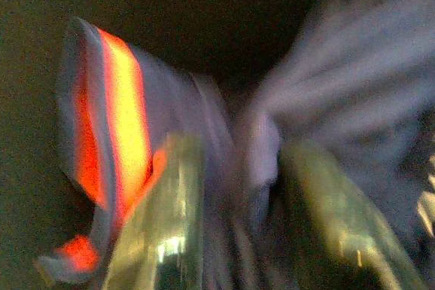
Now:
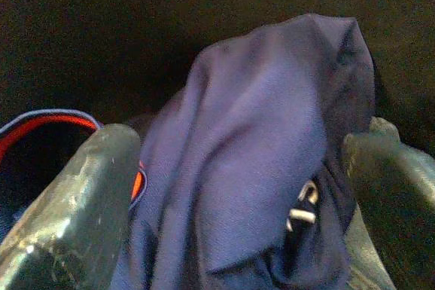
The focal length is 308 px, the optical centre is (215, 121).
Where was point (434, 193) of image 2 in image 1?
moved
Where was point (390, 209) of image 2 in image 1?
on the gripper
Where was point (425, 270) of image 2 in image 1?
on the gripper
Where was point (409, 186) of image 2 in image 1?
on the gripper
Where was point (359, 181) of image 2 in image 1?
on the gripper
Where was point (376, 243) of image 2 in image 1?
on the gripper
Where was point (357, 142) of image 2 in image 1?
on the gripper
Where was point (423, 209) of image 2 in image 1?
on the gripper
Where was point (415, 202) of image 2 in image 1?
on the gripper
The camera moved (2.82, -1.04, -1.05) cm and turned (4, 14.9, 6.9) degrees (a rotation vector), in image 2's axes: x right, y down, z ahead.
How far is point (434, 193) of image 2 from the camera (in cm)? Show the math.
Same point in image 1: it moved, so can't triangulate
Estimated depth ≈ 6.5 cm
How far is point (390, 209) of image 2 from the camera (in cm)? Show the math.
Same point in image 1: it moves with the camera, so can't triangulate
Estimated depth ≈ 7.6 cm
